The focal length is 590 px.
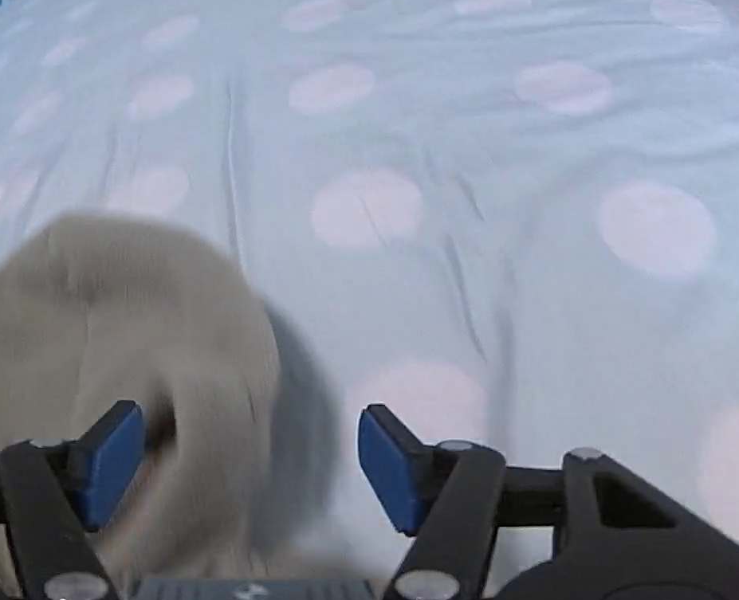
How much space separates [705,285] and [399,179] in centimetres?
20.0

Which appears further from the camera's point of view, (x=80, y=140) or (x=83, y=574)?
(x=80, y=140)

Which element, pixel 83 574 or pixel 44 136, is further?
pixel 44 136

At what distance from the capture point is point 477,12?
48.2 cm

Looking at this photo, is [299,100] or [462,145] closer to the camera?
[462,145]

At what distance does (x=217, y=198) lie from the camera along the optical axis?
0.406 meters

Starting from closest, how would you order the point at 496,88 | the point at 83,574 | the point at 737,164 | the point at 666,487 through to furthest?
the point at 83,574
the point at 666,487
the point at 737,164
the point at 496,88

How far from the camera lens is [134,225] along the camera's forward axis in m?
0.305

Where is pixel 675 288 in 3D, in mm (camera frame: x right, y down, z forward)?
(163, -4, 286)

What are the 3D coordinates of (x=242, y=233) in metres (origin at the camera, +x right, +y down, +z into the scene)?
(-0.082, -0.044, 0.380)

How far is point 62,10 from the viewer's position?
79.4 centimetres

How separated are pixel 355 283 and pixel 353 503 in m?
0.127

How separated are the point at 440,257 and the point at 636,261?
0.111 meters

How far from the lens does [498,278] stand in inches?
12.45

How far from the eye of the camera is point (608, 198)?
0.330m

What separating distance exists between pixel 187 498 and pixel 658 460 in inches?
7.80

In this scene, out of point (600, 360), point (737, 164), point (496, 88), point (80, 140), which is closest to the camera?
point (600, 360)

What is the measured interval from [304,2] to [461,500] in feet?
1.964

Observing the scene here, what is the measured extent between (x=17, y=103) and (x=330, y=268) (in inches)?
21.02

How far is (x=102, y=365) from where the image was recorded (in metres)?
0.301

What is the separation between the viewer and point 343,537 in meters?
0.249

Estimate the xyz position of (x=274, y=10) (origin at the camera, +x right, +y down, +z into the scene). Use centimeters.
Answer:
(-9.1, -30.7, 57.4)

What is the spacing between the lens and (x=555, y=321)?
0.293 meters
